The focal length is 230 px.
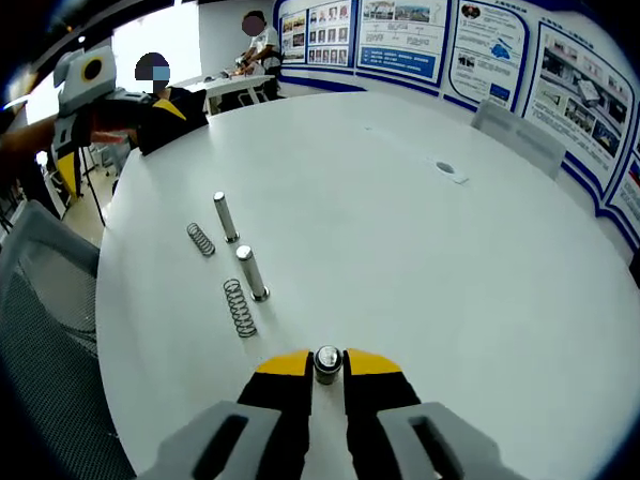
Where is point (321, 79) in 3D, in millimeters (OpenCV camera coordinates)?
(-2, -2491, 2877)

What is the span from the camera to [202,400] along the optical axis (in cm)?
12.3

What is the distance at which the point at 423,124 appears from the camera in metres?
0.586

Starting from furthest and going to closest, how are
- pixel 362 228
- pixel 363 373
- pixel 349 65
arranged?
pixel 349 65 → pixel 362 228 → pixel 363 373

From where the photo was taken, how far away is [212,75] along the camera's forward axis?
10.171ft

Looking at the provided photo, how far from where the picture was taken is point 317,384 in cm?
13.9

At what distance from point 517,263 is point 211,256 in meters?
0.378

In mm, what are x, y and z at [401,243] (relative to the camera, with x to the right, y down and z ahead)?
(89, 4, 236)

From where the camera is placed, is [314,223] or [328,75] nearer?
[314,223]

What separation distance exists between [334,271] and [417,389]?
5.09 inches

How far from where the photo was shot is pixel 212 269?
0.688 feet

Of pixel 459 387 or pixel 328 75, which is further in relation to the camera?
pixel 328 75

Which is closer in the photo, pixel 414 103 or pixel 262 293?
pixel 262 293

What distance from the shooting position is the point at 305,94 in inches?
132.92

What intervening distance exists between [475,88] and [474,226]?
78.86 inches

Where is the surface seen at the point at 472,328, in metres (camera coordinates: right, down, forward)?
(0.141, 0.082, 0.163)

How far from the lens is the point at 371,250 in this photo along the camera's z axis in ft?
0.751

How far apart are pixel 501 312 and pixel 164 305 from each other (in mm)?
343

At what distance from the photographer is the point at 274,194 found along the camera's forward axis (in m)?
0.296

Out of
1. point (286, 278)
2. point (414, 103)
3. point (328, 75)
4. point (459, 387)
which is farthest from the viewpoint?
point (328, 75)

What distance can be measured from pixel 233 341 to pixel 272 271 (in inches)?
2.97

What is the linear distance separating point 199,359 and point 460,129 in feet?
3.055

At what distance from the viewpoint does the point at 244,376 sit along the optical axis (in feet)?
0.462
